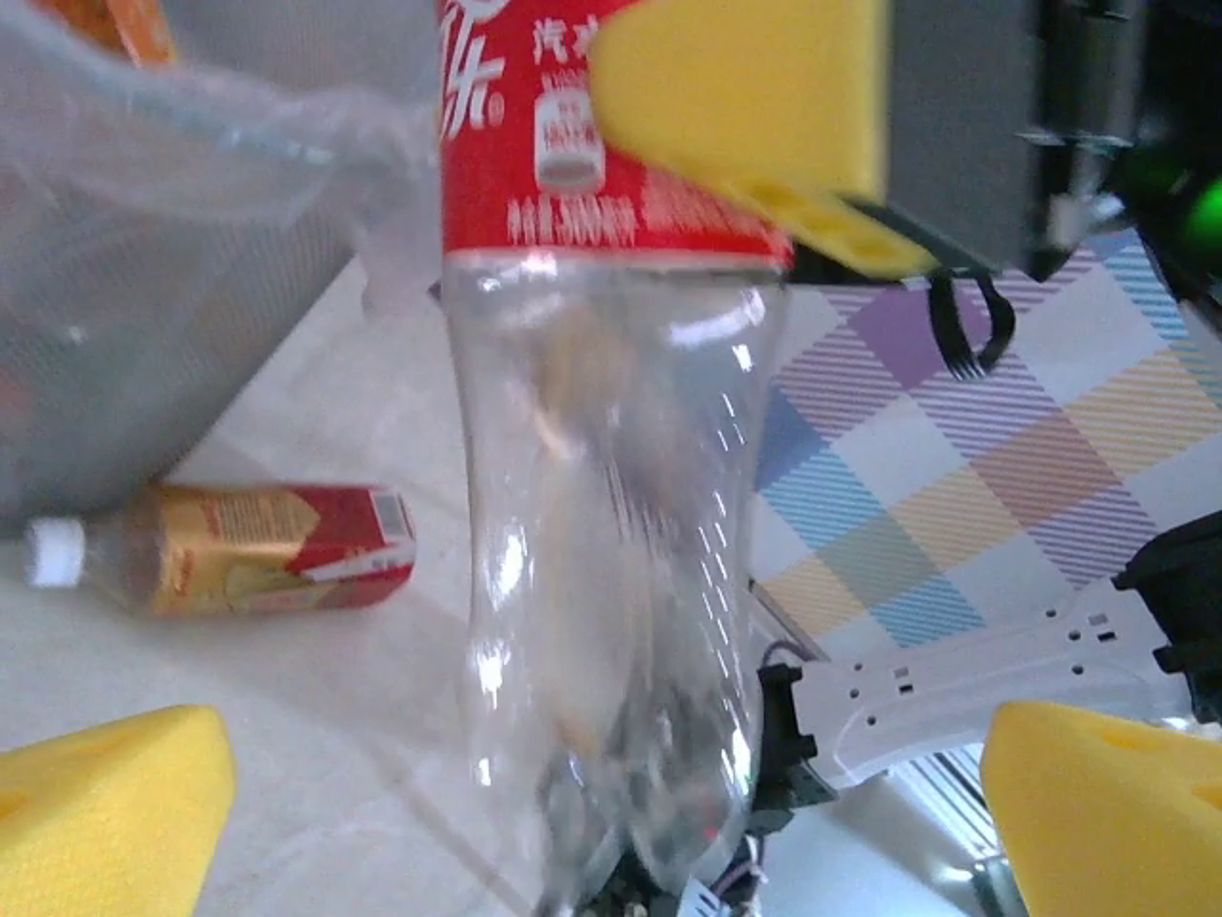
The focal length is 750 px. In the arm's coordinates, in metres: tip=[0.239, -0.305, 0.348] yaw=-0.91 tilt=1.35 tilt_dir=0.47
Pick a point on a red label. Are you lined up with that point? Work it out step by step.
Red label: pixel (573, 191)
Spot straight below the gripper: below the picture
Error right in the picture: about -0.031 m
Error up in the picture: about 0.061 m
Picture right, in the arm's axes = (cos(yaw), sin(yaw)) = (cos(-0.91), sin(-0.91)) = (0.614, -0.790)
Picture up, in the arm's axes = (-sin(yaw), cos(yaw)) = (0.790, 0.614)
Move = error right * picture right + error up * picture up = -0.031 * (0.614, -0.790) + 0.061 * (0.790, 0.614) = (0.029, 0.062) m
Target = tip + move = (0.239, -0.305) + (0.029, 0.062) = (0.268, -0.243) m
Length of the move = sqrt(0.029^2 + 0.062^2) = 0.068 m
Lined up (within 0.02 m)? 0.068 >= 0.02, so no
